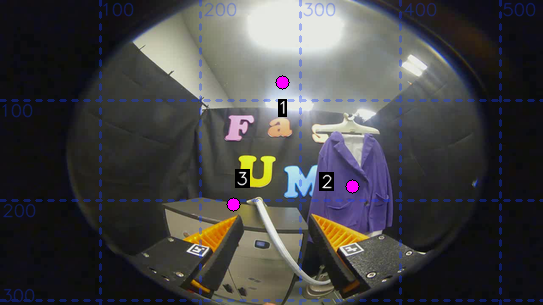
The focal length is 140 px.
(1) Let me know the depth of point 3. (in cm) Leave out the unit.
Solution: 59.7
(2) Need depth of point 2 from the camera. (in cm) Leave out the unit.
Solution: 53.1
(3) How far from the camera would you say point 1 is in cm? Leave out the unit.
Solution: 227.9
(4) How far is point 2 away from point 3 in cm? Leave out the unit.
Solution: 54.7
